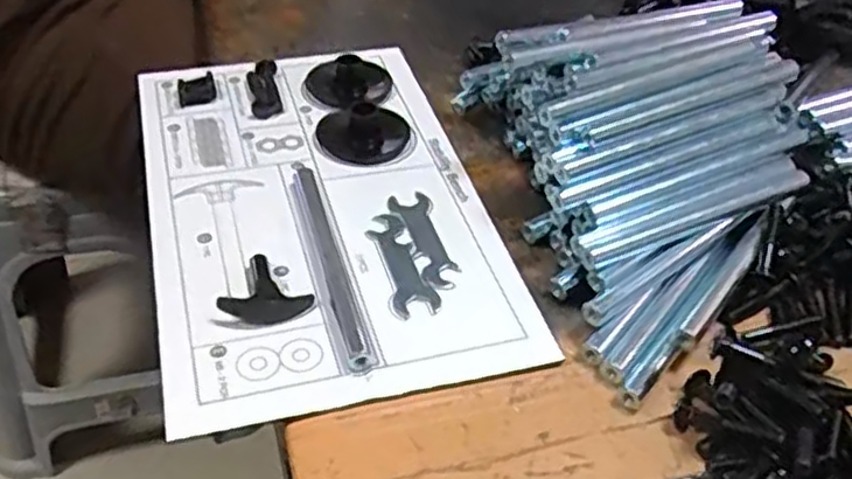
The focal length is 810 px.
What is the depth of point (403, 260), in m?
0.525
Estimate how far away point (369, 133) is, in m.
0.605
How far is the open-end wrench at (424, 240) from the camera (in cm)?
54.5
